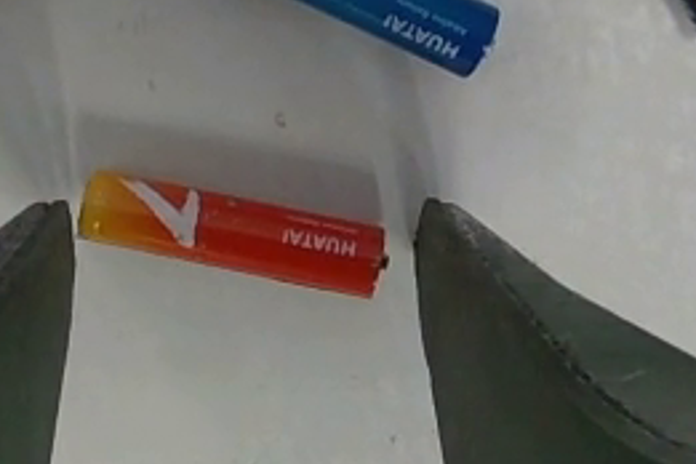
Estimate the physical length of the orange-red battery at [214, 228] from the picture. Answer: 44 mm
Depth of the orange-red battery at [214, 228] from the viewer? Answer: 148 mm
